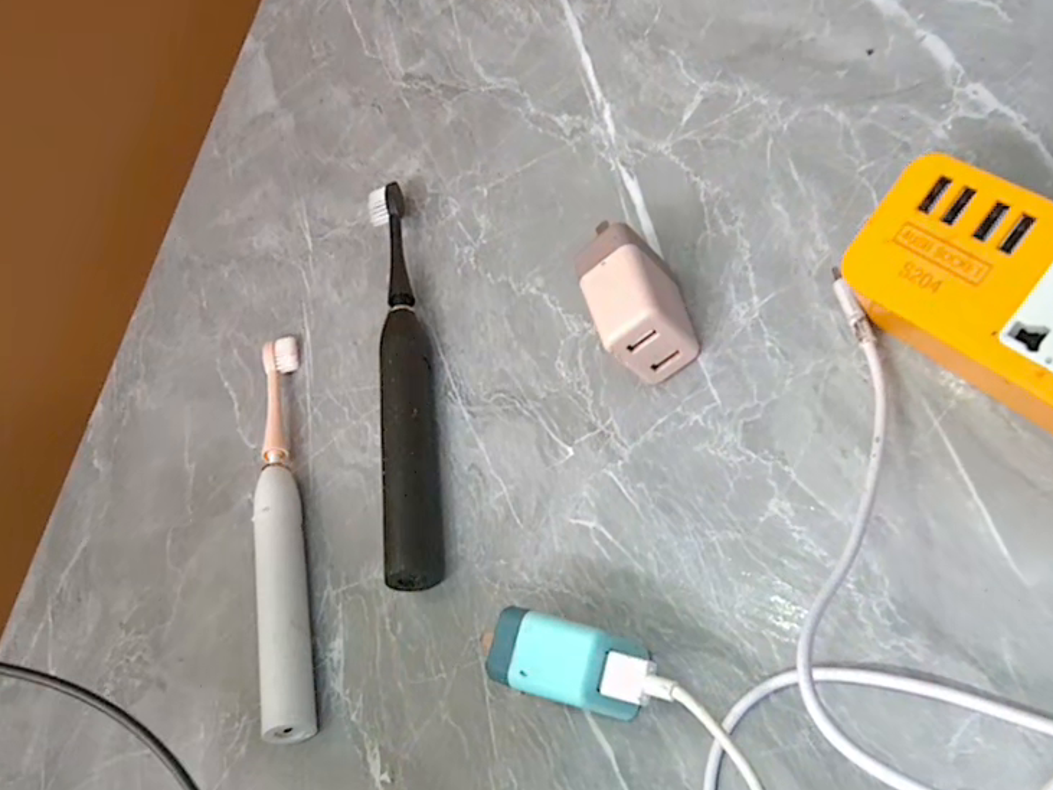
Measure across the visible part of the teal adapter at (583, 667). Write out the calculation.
True span ≈ 5.9 cm
Edges: (491, 641), (639, 684)
Apparent span = sqrt((639 - 491)^2 + (684 - 641)^2) = 154 px
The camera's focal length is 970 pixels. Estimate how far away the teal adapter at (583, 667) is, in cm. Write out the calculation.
Depth = focal length * true span / apparent span = 970 * 5.9 / 154 = 37.2 cm
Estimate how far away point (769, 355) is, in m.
0.368
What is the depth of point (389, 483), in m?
0.443
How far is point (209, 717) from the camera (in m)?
0.508
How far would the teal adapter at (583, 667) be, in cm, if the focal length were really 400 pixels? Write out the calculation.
Depth = focal length * true span / apparent span = 400 * 5.9 / 154 = 15.3 cm
